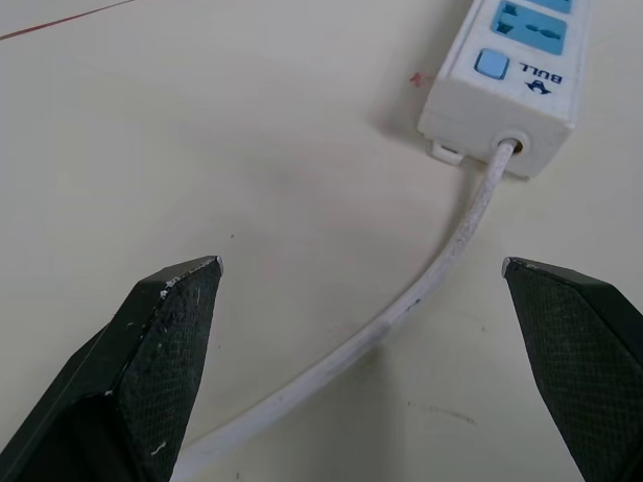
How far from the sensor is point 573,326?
74 millimetres

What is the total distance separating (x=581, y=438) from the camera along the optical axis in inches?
2.77

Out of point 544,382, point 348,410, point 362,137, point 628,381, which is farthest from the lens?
point 362,137

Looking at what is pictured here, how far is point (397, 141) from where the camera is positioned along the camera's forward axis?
18.4 centimetres

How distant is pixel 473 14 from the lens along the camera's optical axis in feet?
0.620

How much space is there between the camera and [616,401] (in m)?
0.063

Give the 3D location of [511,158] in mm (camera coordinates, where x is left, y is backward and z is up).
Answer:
(-79, -169, 35)

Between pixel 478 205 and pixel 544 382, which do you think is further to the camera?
pixel 478 205

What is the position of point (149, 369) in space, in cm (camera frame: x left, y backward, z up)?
(2.7, -6.5, -2.0)

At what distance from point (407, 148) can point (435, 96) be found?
25 millimetres

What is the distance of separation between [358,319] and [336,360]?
0.016m

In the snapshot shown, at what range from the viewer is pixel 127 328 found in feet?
0.214

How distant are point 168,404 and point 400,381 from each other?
0.243 ft

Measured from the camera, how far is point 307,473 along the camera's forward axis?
11.1cm

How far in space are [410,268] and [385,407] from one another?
1.92 inches

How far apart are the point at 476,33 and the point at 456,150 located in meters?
0.051

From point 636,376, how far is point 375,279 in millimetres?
88

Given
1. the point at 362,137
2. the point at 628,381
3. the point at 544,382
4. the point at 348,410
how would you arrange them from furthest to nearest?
the point at 362,137 → the point at 348,410 → the point at 544,382 → the point at 628,381

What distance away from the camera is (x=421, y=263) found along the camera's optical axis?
5.84 inches

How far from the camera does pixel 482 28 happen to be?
178 mm

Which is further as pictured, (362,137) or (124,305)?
(362,137)

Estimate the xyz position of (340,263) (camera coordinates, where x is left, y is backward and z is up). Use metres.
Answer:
(-0.007, -0.146, -0.008)

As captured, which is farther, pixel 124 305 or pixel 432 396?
pixel 432 396
